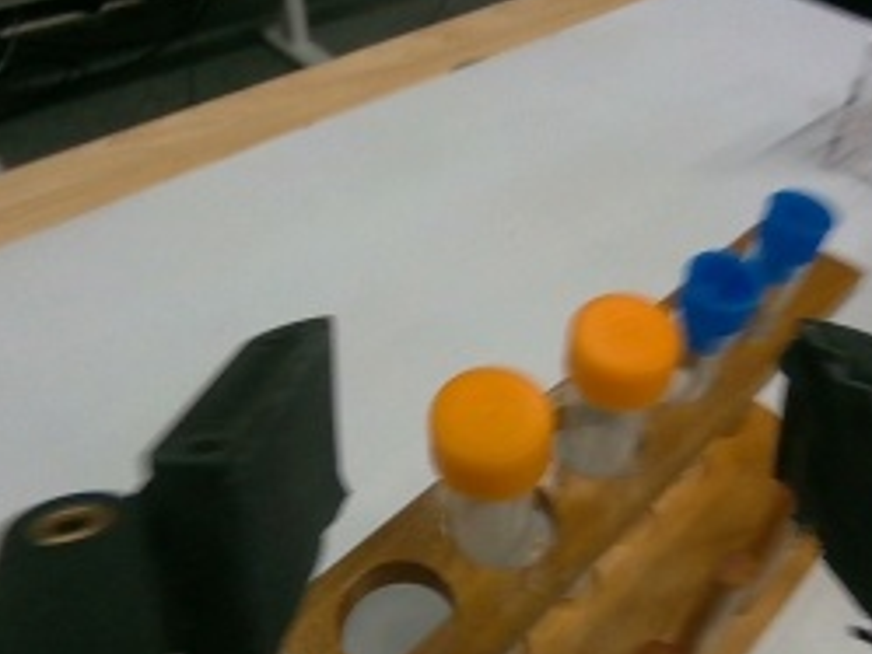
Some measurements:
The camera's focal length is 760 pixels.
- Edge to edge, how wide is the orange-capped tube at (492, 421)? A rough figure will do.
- 2cm
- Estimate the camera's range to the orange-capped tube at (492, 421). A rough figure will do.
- 12cm
